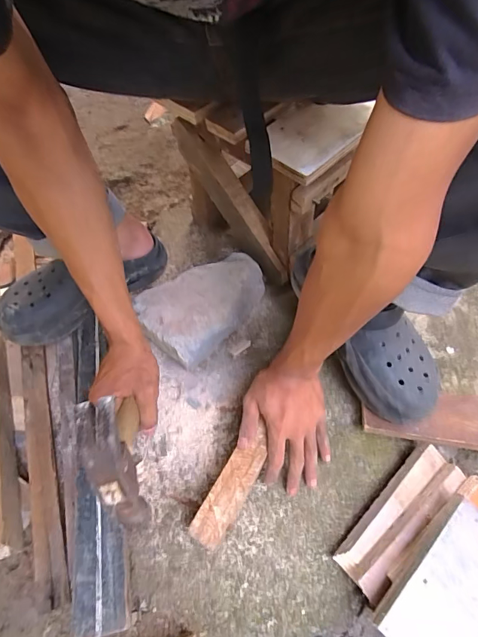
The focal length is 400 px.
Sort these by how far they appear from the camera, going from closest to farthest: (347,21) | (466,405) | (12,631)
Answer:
(347,21) < (12,631) < (466,405)

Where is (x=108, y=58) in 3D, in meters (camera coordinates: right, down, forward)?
(-0.141, -0.281, 0.422)

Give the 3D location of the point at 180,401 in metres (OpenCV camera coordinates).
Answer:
(-0.088, 0.124, 0.589)

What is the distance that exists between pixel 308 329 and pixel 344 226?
0.125 m

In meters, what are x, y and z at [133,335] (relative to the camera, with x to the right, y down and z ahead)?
(-0.120, 0.019, 0.447)

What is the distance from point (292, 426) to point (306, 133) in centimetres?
36.8

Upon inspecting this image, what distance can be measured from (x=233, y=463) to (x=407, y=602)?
0.229 m

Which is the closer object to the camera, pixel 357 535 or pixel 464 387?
pixel 357 535

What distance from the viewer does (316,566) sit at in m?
0.484

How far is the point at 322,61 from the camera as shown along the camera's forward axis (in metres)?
0.374

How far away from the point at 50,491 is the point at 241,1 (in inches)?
22.20

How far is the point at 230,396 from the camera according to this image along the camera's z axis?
593 mm

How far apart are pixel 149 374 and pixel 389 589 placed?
0.358 meters

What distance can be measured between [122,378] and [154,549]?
0.756ft

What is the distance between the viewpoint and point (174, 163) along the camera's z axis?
2.913ft

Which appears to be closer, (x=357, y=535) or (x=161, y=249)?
(x=357, y=535)

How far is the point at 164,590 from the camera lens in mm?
472

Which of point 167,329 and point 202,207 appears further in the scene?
point 202,207

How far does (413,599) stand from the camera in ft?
1.393

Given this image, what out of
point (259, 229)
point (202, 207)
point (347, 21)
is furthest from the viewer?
point (202, 207)

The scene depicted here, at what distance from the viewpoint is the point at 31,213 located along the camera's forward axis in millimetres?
385

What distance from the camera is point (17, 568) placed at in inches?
19.10

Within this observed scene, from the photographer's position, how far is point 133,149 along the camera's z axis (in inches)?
36.51
